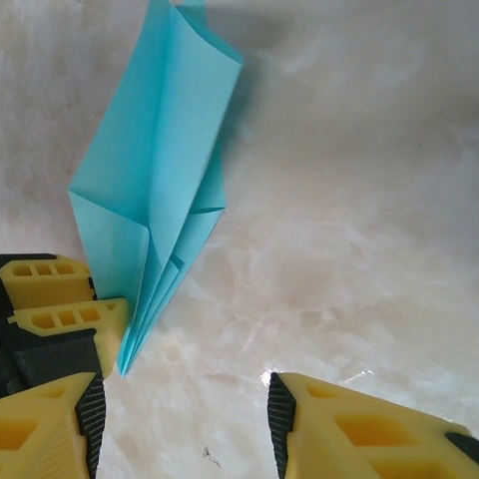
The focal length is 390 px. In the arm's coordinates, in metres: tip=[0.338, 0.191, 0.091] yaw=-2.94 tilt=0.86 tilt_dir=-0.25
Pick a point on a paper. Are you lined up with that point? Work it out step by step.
Paper: pixel (148, 192)
Spot straight below the gripper: (337, 320)
Gap right in the picture ≈ -0.084 m
Gap up in the picture ≈ 0.049 m
Picture right, in the arm's axes = (cos(yaw), sin(yaw)) = (cos(-2.94), sin(-2.94)) = (-0.980, -0.200)
Picture up, in the arm's axes = (-sin(yaw), cos(yaw)) = (0.200, -0.980)
Move = gap right * picture right + gap up * picture up = -0.084 * (-0.980, -0.200) + 0.049 * (0.200, -0.980) = (0.092, -0.031) m
Target = tip + move = (0.338, 0.191) + (0.092, -0.031) = (0.430, 0.160) m
Length of the move = sqrt(0.092^2 + (-0.031)^2) = 0.097 m
Lined up (within 0.02 m)? 0.097 >= 0.02, so no
